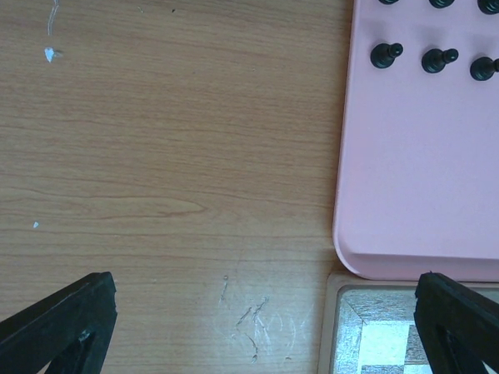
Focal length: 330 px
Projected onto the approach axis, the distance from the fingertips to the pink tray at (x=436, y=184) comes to 13.5 cm.
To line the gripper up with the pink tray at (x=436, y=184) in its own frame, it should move 12.1 cm right and 3.1 cm down.
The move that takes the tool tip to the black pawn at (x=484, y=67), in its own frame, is 14.7 cm right, 4.6 cm up and 15.6 cm forward.
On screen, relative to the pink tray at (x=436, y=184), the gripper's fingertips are lower.
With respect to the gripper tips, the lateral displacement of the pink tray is 12.1 cm right.
